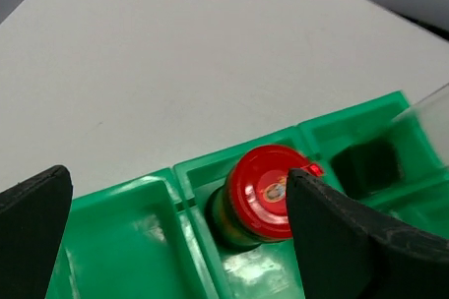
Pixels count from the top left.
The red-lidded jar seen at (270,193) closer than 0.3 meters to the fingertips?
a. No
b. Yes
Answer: b. Yes
